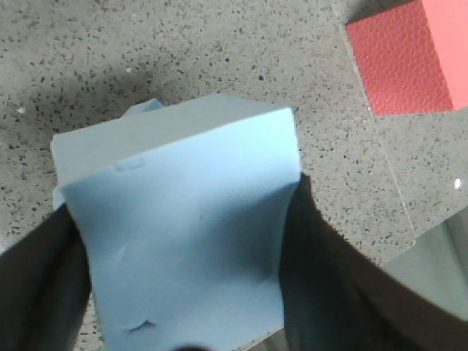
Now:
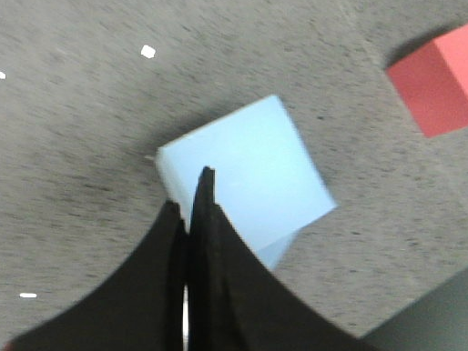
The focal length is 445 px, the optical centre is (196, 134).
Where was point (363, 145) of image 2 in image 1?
[305, 117]
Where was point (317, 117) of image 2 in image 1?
[256, 77]
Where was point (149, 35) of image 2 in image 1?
out of view
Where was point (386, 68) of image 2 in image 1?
[347, 23]
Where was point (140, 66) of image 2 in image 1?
out of view
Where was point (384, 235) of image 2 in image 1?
hidden
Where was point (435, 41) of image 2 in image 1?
[421, 0]
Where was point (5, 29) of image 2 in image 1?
out of view
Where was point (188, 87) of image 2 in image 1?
[92, 15]
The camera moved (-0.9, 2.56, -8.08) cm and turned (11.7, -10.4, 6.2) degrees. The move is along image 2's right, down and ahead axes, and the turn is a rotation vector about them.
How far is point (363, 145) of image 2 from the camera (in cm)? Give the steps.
Match in image 1: (305, 117)
Lens distortion: small
Without the rotation = (305, 117) rotated by (-11.7, 10.4, -6.2) degrees = (400, 193)
Parallax in y = 193 − 145 = 48 px
Pixels from centre = 193 − 134 = 59 px
Depth = (focal length × move down − pixels from centre × move ahead) ÷ parallax = (445 × 2.56 − 59 × (-8.08)) ÷ 48 = (1139.2 − (-476.72)) ÷ 48 = 1615.92 ÷ 48 = 33.7 cm
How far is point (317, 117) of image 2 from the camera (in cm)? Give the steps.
Match in image 1: (256, 77)
Lens distortion: small
Without the rotation = (256, 77) rotated by (-11.7, 10.4, -6.2) degrees = (339, 157)
Parallax in y = 157 − 117 = 40 px
Pixels from centre = 157 − 134 = 23 px
Depth = (focal length × move down − pixels from centre × move ahead) ÷ parallax = (445 × 2.56 − 23 × (-8.08)) ÷ 40 = (1139.2 − (-185.84)) ÷ 40 = 1325.04 ÷ 40 = 33.1 cm
